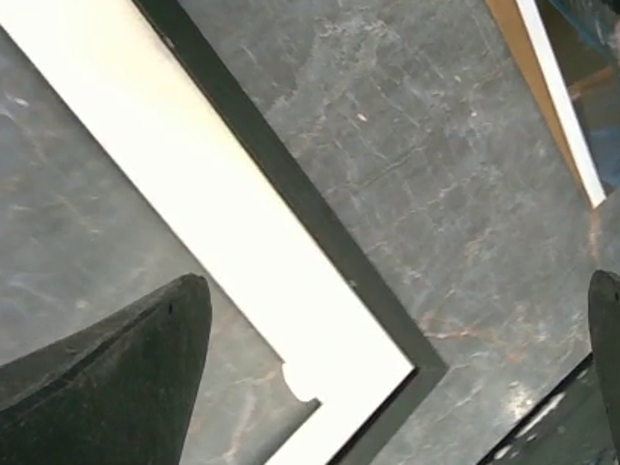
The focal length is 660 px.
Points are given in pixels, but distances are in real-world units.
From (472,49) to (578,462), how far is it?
293 mm

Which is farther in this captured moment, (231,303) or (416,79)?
(416,79)

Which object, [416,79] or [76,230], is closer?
[76,230]

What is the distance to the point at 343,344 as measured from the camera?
35.2cm

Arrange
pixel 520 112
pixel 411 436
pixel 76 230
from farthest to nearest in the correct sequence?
pixel 520 112 → pixel 411 436 → pixel 76 230

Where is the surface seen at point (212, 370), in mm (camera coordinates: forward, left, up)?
(331, 46, -67)

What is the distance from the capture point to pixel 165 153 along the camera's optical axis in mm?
314

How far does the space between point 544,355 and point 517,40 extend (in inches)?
8.28

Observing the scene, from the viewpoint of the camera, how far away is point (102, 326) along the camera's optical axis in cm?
11.6

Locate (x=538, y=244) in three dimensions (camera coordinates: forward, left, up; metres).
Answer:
(0.421, -0.153, -0.008)

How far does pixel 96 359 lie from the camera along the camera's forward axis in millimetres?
101

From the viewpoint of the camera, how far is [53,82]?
11.58 inches

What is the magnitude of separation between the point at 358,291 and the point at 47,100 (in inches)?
6.76

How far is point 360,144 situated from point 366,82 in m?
0.035

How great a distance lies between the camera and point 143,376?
0.384ft

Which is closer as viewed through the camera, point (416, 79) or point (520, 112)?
point (416, 79)

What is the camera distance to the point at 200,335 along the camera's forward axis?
0.150 m

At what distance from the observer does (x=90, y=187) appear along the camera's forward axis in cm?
30.4

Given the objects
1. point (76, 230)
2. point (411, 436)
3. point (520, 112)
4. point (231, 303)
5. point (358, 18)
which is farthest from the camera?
point (520, 112)

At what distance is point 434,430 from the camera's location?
0.390 meters

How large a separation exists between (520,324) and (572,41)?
0.198 m

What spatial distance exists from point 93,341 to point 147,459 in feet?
0.084

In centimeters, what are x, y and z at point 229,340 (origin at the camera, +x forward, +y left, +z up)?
(33.4, 3.8, -5.3)
